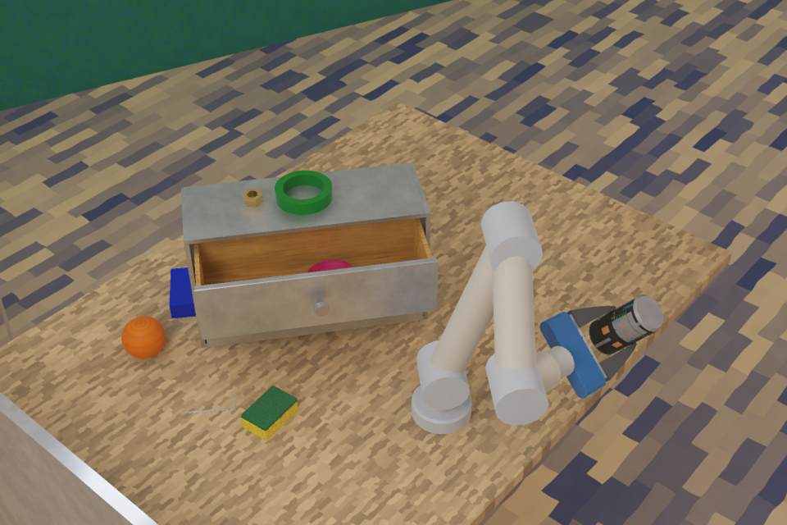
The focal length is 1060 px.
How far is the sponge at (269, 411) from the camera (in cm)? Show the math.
True span ≈ 9.3 cm
Edge pixels: (250, 431), (287, 394)
Apparent span = √((287 - 250)² + (431 - 394)²) = 52 px
Depth = focal length · true span / apparent span = 1060 · 9.3 / 52 = 189.6 cm
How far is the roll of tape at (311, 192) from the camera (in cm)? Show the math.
True span ≈ 10.4 cm
Edge pixels: (275, 192), (332, 192)
Apparent span = 332 - 275 = 57 px
Depth = focal length · true span / apparent span = 1060 · 10.4 / 57 = 193.4 cm
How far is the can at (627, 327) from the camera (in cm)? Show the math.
True span ≈ 6.4 cm
Edge pixels: (617, 308), (635, 342)
Apparent span = √((635 - 617)² + (342 - 308)²) = 38 px
Depth = focal length · true span / apparent span = 1060 · 6.4 / 38 = 178.5 cm
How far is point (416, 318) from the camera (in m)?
2.06
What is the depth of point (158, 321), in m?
1.99
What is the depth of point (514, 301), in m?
1.60
